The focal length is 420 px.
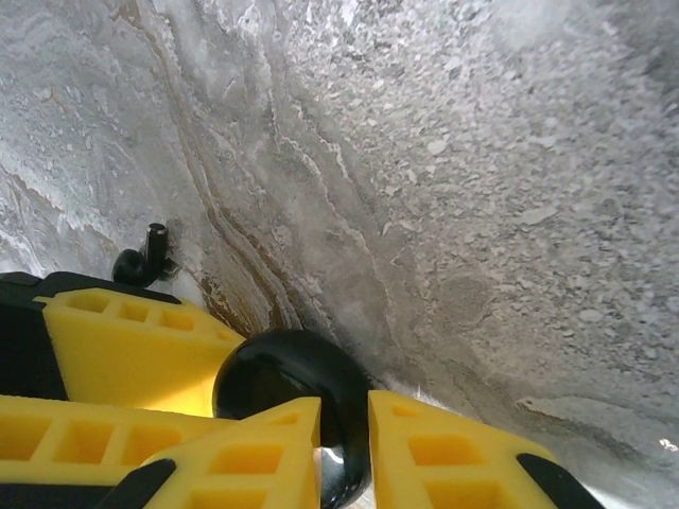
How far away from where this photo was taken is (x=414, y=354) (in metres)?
0.098

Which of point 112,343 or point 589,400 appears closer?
point 589,400

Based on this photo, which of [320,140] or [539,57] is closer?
[539,57]

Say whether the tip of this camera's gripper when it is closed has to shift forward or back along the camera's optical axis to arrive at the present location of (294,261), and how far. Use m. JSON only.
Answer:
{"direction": "forward", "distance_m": 0.019}

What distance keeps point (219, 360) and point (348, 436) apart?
0.047 meters

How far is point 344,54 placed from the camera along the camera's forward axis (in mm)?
88

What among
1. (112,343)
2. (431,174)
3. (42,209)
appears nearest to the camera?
(431,174)

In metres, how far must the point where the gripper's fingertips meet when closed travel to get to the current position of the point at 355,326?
0.021

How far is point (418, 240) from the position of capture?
90 mm

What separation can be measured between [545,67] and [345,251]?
56 millimetres

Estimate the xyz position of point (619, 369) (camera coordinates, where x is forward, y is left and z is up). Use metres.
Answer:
(0.074, -0.050, -0.021)

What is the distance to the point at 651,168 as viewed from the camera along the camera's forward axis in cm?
6.4

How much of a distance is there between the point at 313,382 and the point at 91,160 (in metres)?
0.127

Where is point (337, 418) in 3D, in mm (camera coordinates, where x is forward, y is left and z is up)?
(95, 1, -38)

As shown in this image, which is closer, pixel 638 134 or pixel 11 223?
pixel 638 134

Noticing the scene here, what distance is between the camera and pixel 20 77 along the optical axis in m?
0.172

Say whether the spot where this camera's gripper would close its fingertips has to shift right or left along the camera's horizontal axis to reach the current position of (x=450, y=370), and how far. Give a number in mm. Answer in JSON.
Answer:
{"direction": "right", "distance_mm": 24}

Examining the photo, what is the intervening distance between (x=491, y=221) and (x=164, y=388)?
101mm

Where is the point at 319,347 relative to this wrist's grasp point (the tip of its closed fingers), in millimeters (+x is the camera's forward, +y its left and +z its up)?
(10, 6, 12)

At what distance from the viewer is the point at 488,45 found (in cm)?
7.2

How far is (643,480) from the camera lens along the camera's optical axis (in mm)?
77

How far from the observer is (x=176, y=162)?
0.129m

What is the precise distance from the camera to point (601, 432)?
79 millimetres

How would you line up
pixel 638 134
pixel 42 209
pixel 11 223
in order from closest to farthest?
pixel 638 134 → pixel 42 209 → pixel 11 223

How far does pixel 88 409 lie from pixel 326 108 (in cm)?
8.0

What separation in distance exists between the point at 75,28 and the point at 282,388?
0.140 meters

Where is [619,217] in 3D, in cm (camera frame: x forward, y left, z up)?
(6.8, -4.6, 0.6)
